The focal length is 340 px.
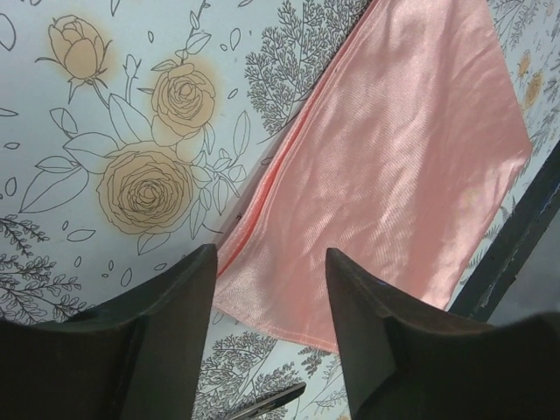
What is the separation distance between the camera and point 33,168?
0.387 ft

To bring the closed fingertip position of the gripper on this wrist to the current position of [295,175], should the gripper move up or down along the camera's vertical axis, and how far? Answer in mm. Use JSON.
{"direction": "up", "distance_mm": 38}

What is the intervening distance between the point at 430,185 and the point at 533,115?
17.5 centimetres

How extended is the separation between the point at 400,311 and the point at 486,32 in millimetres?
251

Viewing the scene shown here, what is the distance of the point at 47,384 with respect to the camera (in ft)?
0.15

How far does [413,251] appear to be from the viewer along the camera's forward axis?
0.27 metres

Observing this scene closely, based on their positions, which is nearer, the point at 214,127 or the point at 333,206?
the point at 214,127

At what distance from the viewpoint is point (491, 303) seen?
0.43 metres

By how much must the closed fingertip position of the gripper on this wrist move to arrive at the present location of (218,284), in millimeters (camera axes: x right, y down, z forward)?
(-27, 19, 30)

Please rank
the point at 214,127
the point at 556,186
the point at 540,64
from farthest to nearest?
the point at 556,186
the point at 540,64
the point at 214,127

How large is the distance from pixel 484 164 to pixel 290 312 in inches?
8.22

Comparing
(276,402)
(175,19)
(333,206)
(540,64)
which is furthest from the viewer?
(540,64)

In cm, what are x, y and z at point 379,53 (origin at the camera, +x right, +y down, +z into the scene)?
(6.0, -8.9, 19.1)

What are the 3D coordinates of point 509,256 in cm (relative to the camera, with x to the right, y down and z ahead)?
(29.3, 5.4, 42.1)

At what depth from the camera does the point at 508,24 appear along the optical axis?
25.6 cm

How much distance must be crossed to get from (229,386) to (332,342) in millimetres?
81

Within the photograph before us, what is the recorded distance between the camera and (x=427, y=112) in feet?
0.73

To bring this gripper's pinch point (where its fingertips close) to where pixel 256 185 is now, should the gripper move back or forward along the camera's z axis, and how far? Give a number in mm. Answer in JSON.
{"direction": "forward", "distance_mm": 24}

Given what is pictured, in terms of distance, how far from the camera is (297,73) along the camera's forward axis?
0.17 metres

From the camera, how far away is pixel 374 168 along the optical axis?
215 millimetres

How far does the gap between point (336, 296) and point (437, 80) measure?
6.85 inches

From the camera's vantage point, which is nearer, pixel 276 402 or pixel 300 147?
pixel 300 147

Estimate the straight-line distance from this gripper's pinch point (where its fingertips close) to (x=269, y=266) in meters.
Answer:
0.05

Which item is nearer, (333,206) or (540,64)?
(333,206)

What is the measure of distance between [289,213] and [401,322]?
0.12 metres

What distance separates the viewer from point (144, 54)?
0.13 meters

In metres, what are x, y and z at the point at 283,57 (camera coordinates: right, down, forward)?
(0.005, -0.072, 0.159)
